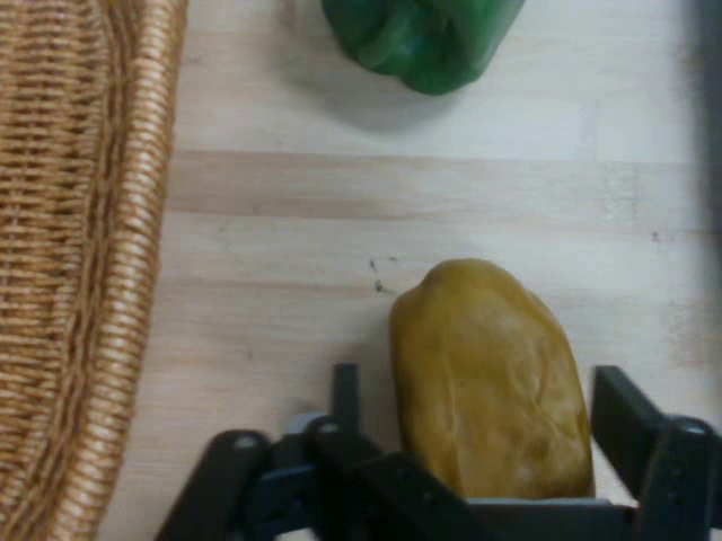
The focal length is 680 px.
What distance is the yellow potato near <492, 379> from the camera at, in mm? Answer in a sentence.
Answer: It's roughly 171 mm from the lens.
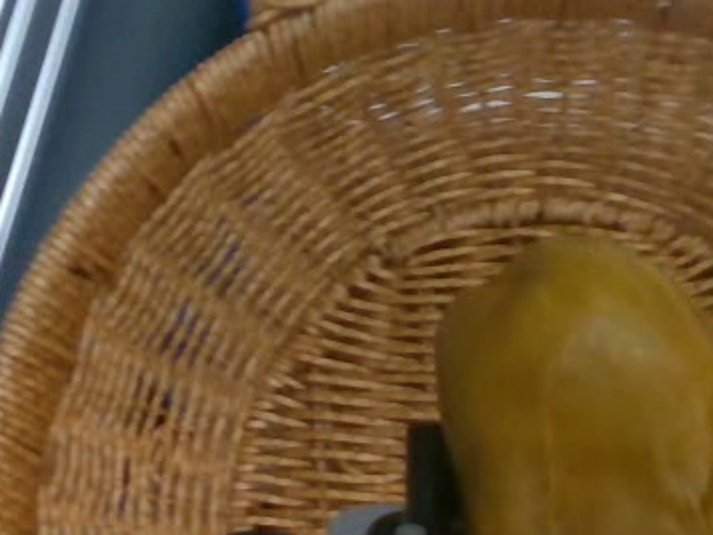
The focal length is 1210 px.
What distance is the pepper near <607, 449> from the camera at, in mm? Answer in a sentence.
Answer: It's roughly 145 mm from the lens.
